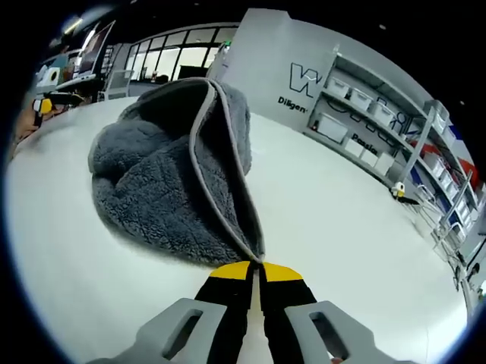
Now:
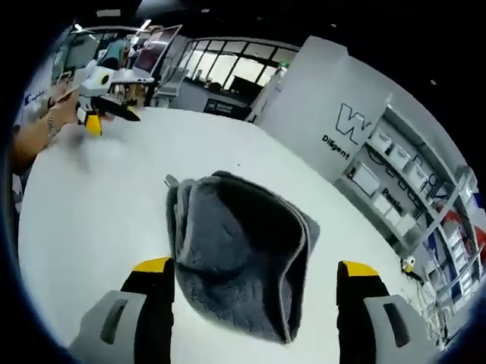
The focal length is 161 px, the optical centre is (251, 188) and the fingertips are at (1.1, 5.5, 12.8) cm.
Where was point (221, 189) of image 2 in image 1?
[143, 108]
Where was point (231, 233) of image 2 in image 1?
[147, 134]
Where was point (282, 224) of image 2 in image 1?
[194, 100]
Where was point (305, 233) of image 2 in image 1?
[215, 88]
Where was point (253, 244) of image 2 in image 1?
[172, 137]
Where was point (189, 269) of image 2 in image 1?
[99, 174]
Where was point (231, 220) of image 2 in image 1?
[150, 126]
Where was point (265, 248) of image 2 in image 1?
[183, 133]
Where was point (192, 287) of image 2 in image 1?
[98, 189]
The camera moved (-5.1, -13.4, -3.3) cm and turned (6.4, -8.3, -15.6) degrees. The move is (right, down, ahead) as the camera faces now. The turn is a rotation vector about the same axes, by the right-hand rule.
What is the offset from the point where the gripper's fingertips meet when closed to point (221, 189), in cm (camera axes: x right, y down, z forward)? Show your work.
Same point in image 1: (143, 108)
Lens distortion: too large to triangulate
Depth: about 24.2 cm
Right of the camera = (x - centre x) * depth / focal length = (221 - 251) * 24.2 / 161 = -4.5 cm
Down from the camera = (y - centre y) * depth / focal length = (189 - 188) * 24.2 / 161 = 0.2 cm
Offset = (right, down, depth) - fingertips = (-4.5, 0.2, 24.2) - (1.1, 5.5, 12.8) = (-5.6, -5.3, 11.4) cm
Between the fingers? no
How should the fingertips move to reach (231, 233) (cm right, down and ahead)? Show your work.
Same point in image 1: (147, 134)
Lens distortion: too large to triangulate
Depth: about 20.4 cm
Right of the camera: about -2.7 cm
Down from the camera: about 6.0 cm
Offset = (right, down, depth) - fingertips = (-2.7, 6.0, 20.4) - (1.1, 5.5, 12.8) = (-3.8, 0.5, 7.6) cm
Between the fingers? no
